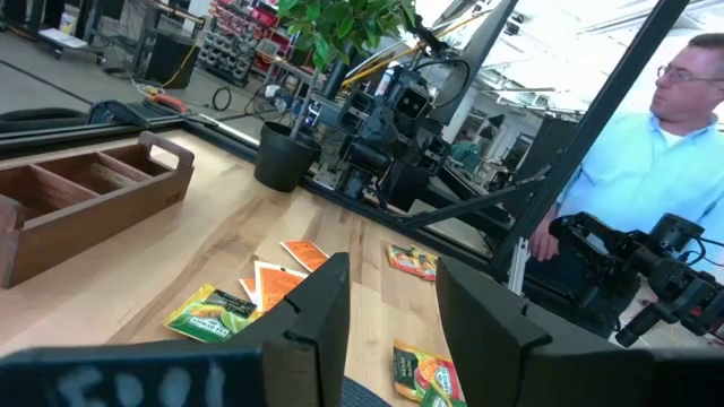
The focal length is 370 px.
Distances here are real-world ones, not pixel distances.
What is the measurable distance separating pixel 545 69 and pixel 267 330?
4517 millimetres

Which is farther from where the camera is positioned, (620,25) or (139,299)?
(620,25)

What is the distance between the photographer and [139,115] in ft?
1.93

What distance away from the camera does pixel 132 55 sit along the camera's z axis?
11.663ft

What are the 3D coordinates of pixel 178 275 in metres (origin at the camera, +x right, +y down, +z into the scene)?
(-0.185, 0.068, 0.360)

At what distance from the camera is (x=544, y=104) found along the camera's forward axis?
3817 millimetres

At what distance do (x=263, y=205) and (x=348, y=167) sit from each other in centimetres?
23.2

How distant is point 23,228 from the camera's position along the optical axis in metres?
0.26

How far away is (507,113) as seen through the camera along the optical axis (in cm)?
362.8

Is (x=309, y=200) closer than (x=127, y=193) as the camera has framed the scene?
No

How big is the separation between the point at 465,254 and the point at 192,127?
60.5cm

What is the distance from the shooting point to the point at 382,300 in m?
0.49

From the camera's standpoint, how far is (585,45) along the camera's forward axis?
357.0cm

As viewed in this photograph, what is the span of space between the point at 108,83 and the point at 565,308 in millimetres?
3608

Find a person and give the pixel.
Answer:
(669, 147)

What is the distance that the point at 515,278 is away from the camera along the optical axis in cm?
62.0

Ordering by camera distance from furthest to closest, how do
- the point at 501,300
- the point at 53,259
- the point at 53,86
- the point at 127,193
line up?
the point at 53,86 > the point at 127,193 > the point at 53,259 > the point at 501,300

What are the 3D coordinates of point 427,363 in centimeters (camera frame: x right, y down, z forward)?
(6.7, 17.1, 39.8)
